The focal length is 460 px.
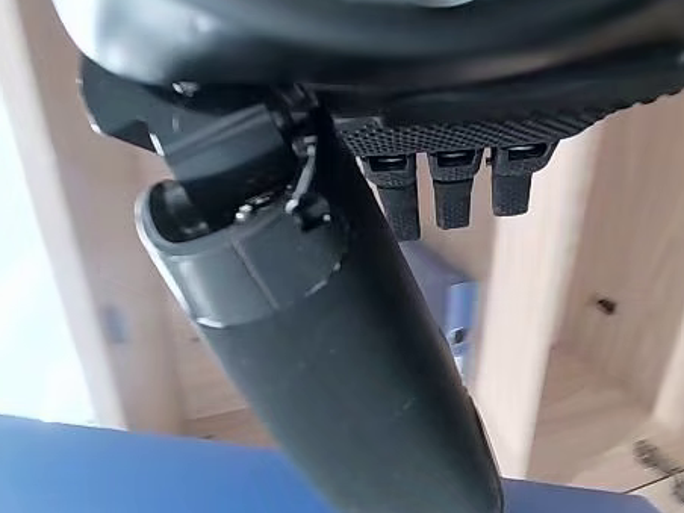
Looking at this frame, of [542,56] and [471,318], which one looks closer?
[542,56]

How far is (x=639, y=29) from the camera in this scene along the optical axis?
4.9cm

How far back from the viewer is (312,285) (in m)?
0.060

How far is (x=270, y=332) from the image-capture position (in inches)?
2.42

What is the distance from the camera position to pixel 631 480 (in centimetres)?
59.0

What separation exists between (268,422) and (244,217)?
0.105 feet

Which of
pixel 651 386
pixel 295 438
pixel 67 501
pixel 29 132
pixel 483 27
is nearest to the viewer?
pixel 483 27

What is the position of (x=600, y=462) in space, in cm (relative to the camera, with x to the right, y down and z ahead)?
(36.7, 29.4, 61.4)

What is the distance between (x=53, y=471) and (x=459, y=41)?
0.178 m

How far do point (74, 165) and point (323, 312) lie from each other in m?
0.265

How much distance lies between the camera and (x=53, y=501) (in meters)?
0.146

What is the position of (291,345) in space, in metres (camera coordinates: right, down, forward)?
(-0.007, 0.012, 0.062)

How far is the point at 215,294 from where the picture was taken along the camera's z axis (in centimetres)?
6.0

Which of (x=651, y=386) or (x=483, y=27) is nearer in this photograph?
(x=483, y=27)

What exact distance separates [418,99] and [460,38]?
0.040 ft

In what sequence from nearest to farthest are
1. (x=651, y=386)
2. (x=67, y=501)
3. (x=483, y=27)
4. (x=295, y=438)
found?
(x=483, y=27) < (x=295, y=438) < (x=67, y=501) < (x=651, y=386)

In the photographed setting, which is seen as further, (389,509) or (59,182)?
(59,182)

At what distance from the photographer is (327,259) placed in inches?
2.35

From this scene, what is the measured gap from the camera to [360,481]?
0.238 feet

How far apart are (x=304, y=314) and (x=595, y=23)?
4.8 cm

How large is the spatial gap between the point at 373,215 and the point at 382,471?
0.040 meters

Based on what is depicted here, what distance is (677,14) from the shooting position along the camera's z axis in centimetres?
4.8

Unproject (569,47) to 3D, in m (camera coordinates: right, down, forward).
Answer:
(0.026, -0.024, 0.050)
